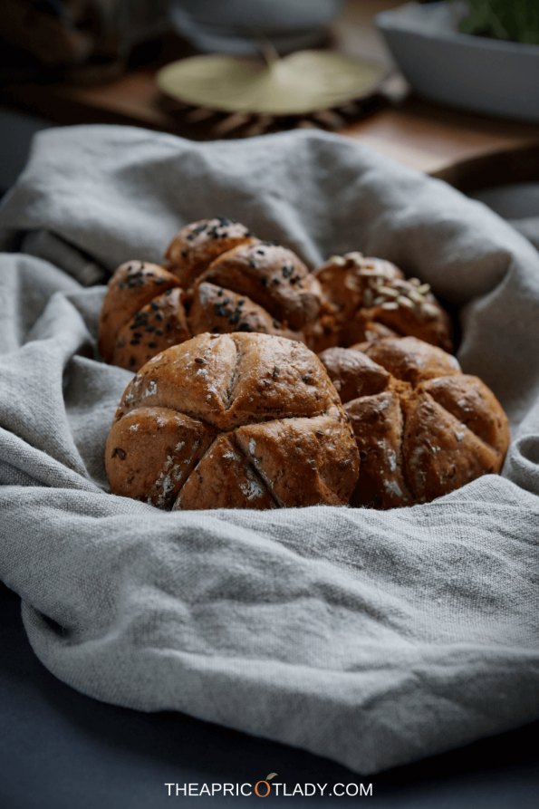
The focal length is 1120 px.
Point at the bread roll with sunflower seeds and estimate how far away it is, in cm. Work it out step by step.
Position in the image: (374, 305)
Opposite edges: (323, 294), (448, 318)
Size in the image = sqrt((448 - 323)^2 + (318 - 294)^2) = 127 px
Real size ≈ 6.5 cm
Depth = focal length * real size / size in the image = 1120 * 6.5 / 127 = 57.3 cm
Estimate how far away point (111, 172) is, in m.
0.67
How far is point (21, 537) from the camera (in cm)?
44.7
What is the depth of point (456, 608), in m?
0.43
